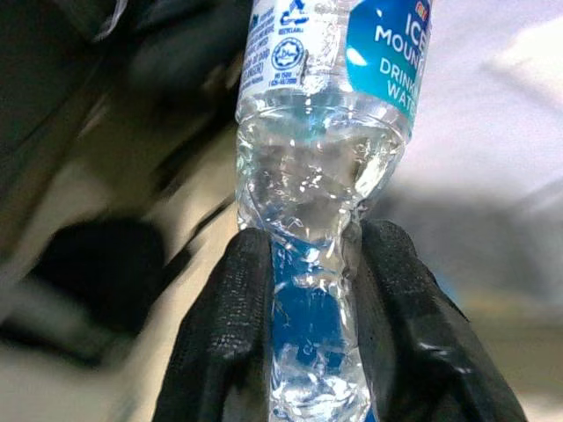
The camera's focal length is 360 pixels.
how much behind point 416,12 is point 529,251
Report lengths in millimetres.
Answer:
294
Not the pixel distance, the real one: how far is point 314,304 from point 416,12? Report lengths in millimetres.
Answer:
79
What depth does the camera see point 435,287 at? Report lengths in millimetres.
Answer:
65
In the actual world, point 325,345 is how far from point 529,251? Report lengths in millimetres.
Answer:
386
